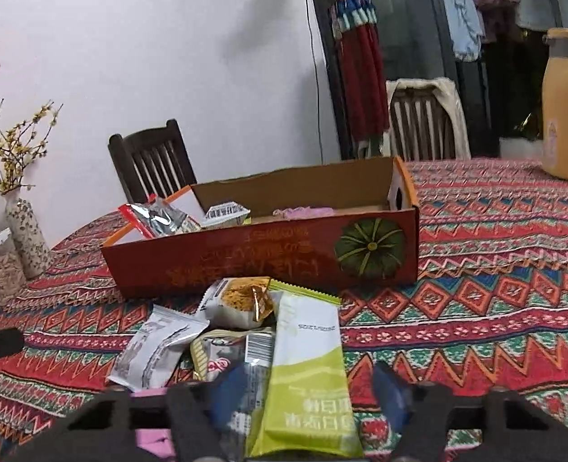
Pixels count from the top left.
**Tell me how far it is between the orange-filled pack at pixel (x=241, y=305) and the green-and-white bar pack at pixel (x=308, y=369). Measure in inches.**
3.8in

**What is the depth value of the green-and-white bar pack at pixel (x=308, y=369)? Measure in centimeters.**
17.6cm

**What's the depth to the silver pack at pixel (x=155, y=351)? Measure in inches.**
8.9in

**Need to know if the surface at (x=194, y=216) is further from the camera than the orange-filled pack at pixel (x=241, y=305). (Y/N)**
Y

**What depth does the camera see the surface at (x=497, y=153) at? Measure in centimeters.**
309.3cm

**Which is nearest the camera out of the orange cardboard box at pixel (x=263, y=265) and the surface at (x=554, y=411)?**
The surface at (x=554, y=411)

